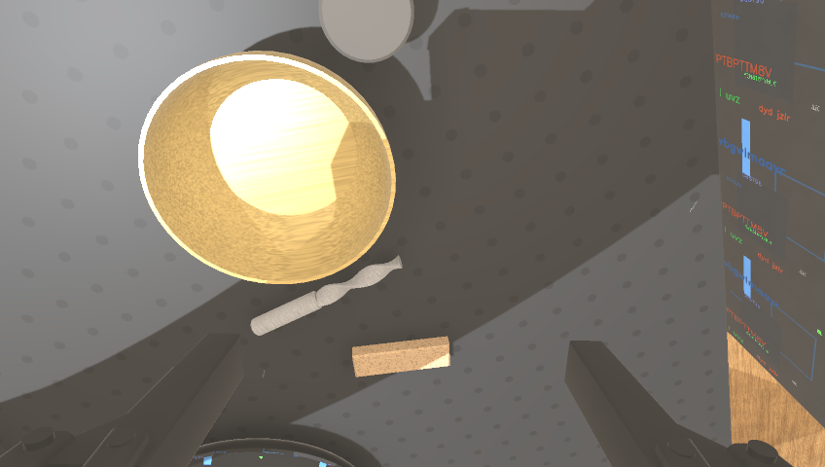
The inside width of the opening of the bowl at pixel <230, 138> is 8.0 centimeters.
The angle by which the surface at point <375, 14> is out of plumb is 90 degrees.
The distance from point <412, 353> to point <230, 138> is 13.9 centimeters.
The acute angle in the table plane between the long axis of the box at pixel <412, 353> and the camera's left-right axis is 3 degrees.
